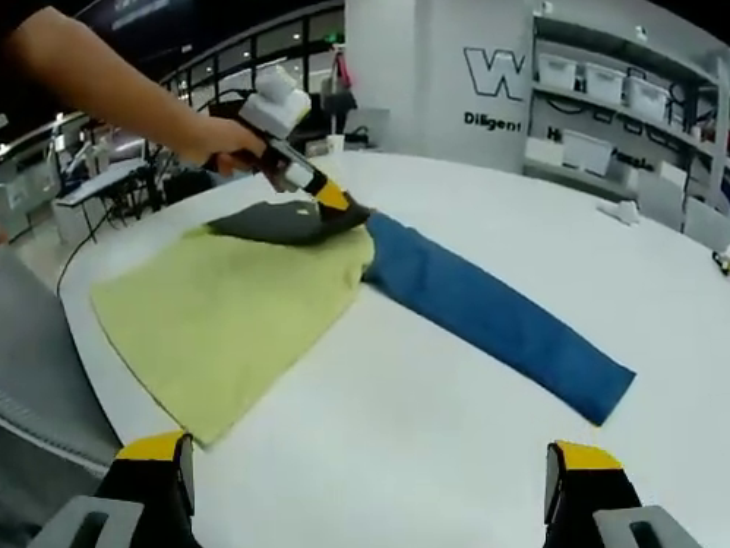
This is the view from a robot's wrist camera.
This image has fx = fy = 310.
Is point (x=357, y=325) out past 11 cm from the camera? Yes
